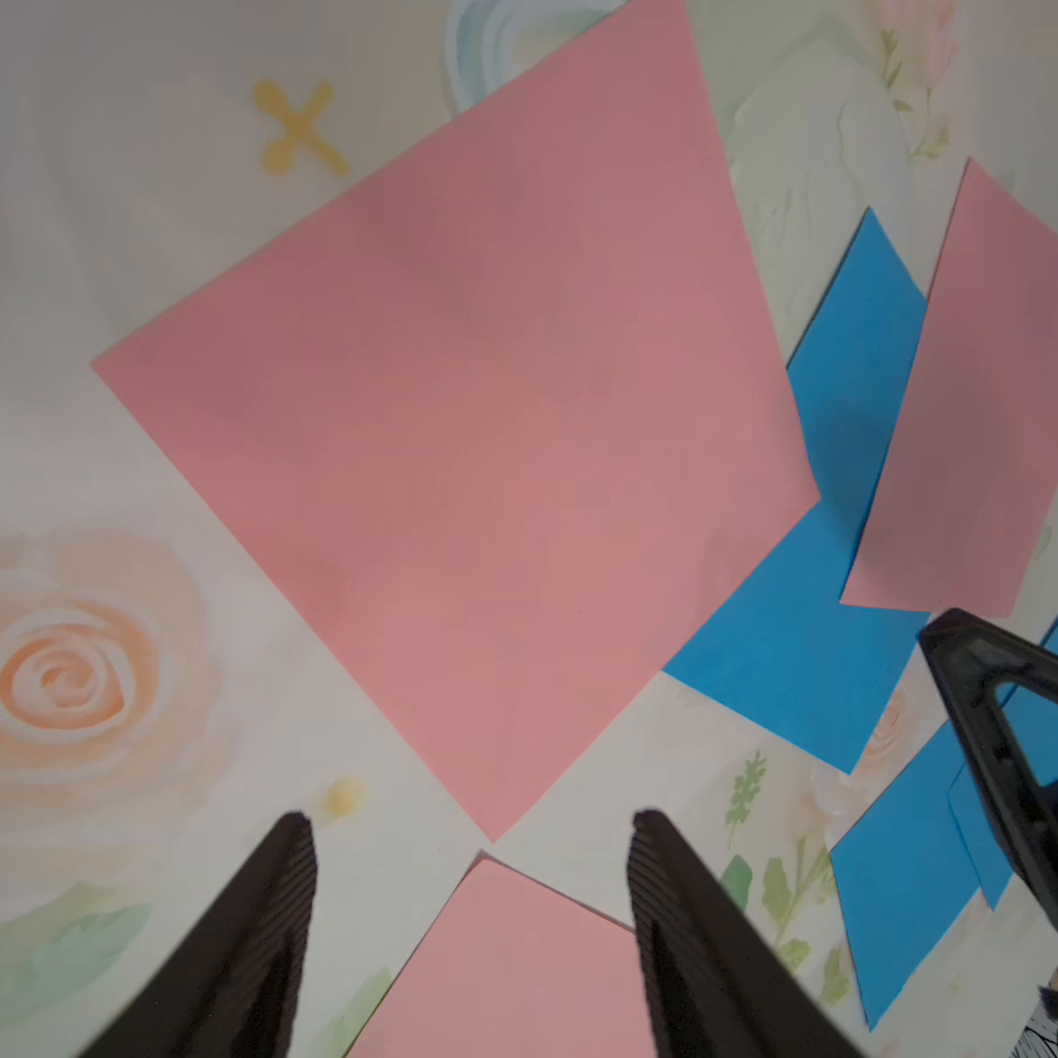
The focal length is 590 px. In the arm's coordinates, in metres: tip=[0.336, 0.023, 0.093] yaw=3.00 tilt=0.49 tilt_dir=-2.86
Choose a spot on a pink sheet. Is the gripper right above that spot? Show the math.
Pink sheet: pixel (471, 409)
Spot straight below the gripper: (354, 629)
Error right in the image ~ 0.037 m
Error up in the image ~ 0.055 m
Image right, in the arm's axes = (cos(yaw), sin(yaw)) = (cos(3.00), sin(3.00)) = (-0.990, 0.141)
Image up, in the arm's axes = (-sin(yaw), cos(yaw)) = (-0.141, -0.990)
Move = error right * image right + error up * image up = 0.037 * (-0.990, 0.141) + 0.055 * (-0.141, -0.990) = (-0.044, -0.049) m
Goal = tip + move = (0.336, 0.023) + (-0.044, -0.049) = (0.292, -0.026) m
Length of the move = sqrt((-0.044)**2 + (-0.049)**2) = 0.066 m
Lined up (within 0.02 m)? 0.066 >= 0.02, so no
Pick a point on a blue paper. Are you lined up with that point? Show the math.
Blue paper: pixel (793, 659)
Spot straight below the gripper: (354, 629)
Error right in the image ~ 0.193 m
Error up in the image ~ -0.056 m
Image right, in the arm's axes = (cos(yaw), sin(yaw)) = (cos(3.00), sin(3.00)) = (-0.990, 0.141)
Image up, in the arm's axes = (-sin(yaw), cos(yaw)) = (-0.141, -0.990)
Move = error right * image right + error up * image up = 0.193 * (-0.990, 0.141) + (-0.056) * (-0.141, -0.990) = (-0.183, 0.083) m
Goal = tip + move = (0.336, 0.023) + (-0.183, 0.083) = (0.153, 0.106) m
Length of the move = sqrt((-0.183)**2 + 0.083**2) = 0.201 m
Lined up (within 0.02 m)? 0.201 >= 0.02, so no
